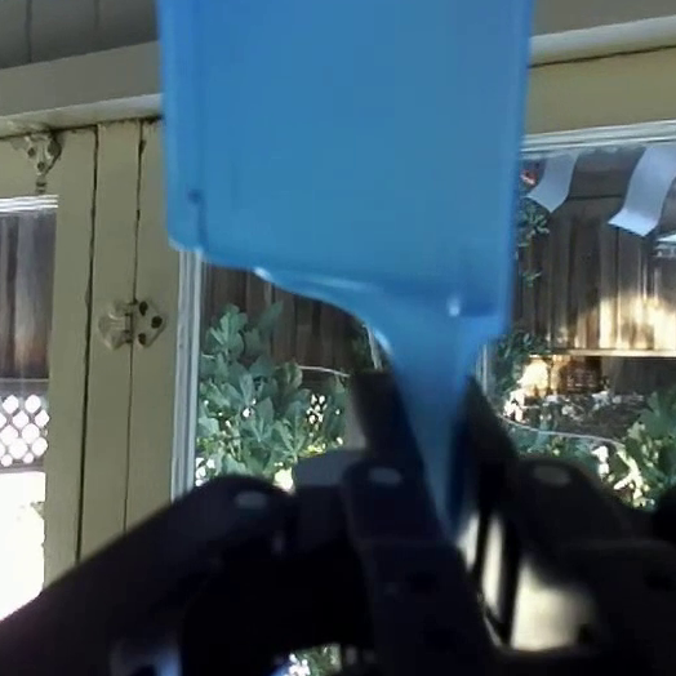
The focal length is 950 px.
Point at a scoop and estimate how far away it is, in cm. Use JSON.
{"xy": [351, 78], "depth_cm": 13.9}
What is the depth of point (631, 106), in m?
0.624
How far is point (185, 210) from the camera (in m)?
0.147
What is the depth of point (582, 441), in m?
0.652
